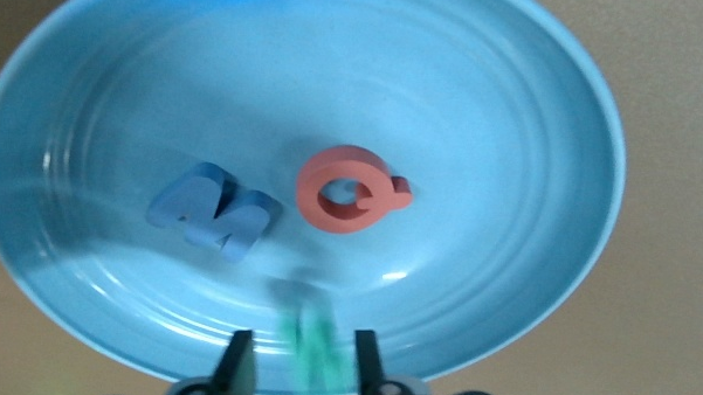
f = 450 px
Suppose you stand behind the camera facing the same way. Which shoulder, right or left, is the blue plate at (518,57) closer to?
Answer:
right
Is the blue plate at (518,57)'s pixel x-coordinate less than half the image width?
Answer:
no
